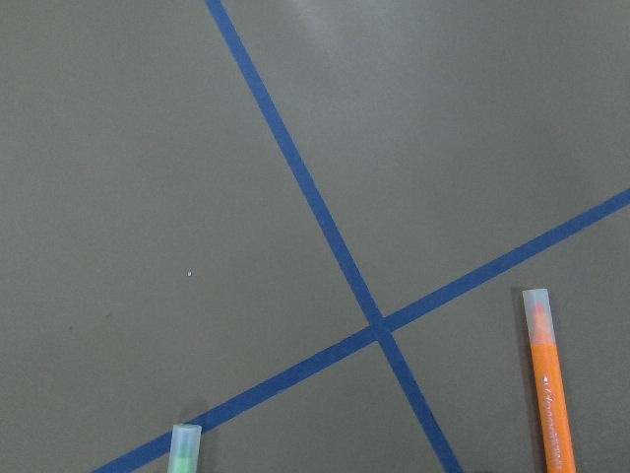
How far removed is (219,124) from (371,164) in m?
0.11

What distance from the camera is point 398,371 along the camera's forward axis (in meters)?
0.28

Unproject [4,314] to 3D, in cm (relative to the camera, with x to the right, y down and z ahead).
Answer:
(-17.8, 4.4, 26.1)

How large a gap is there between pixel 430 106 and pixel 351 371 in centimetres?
19.3

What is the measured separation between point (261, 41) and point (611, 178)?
27.6 centimetres

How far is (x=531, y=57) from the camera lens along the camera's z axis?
35.3 centimetres

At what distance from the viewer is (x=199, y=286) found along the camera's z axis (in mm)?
280

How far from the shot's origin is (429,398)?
0.28 metres

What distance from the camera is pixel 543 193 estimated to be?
1.075ft

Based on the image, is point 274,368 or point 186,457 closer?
point 186,457

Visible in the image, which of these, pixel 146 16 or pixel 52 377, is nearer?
pixel 52 377

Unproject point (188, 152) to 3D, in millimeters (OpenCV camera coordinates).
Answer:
(-82, -56, 298)

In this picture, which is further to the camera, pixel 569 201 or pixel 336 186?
pixel 569 201

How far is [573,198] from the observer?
33.0 centimetres

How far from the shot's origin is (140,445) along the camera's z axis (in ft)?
0.84

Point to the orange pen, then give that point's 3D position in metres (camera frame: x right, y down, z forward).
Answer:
(550, 395), at (0.146, 0.097, 0.283)

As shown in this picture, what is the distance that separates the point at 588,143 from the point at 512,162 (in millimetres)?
66

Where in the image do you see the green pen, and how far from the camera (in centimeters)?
(184, 448), 24.9 centimeters

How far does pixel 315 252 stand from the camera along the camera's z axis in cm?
29.5
